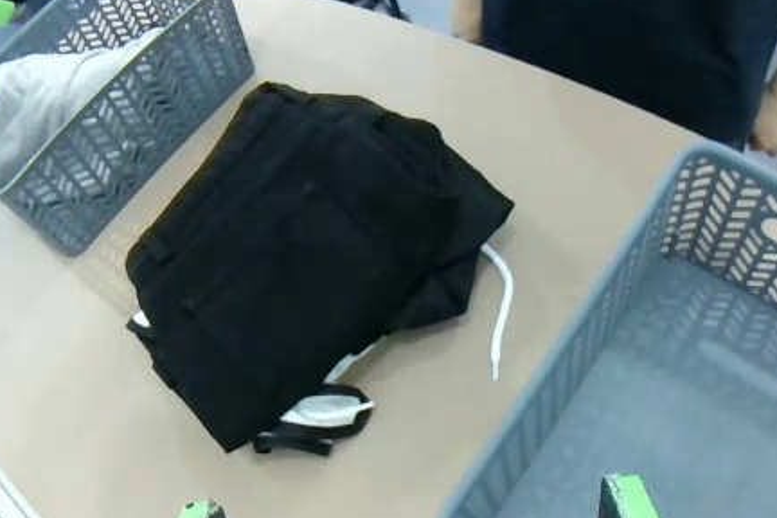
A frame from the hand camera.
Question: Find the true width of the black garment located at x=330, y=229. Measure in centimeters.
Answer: about 26.0 cm

